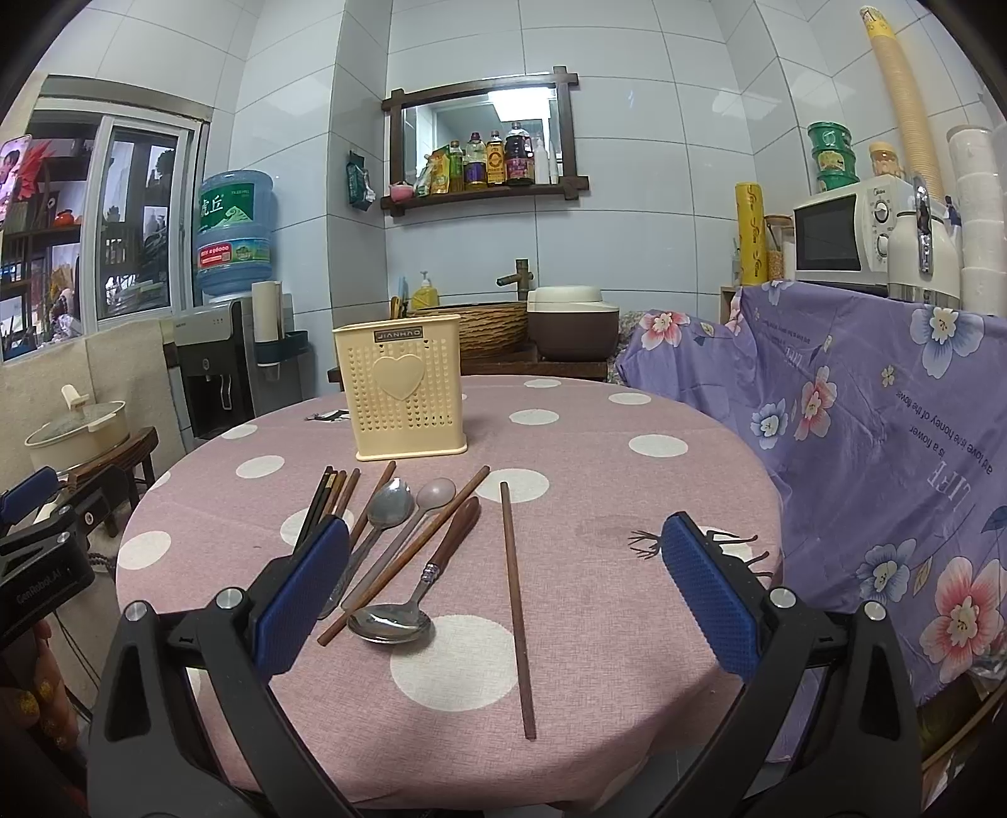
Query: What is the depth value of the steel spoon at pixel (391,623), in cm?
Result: It's 18.2cm away.
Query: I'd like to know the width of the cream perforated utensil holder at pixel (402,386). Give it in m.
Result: Somewhere near 0.129m.
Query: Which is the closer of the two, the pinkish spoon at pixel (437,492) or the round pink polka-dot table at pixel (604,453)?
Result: The pinkish spoon is closest.
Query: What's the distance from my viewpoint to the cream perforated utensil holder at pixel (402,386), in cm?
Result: I'd estimate 41.1cm.
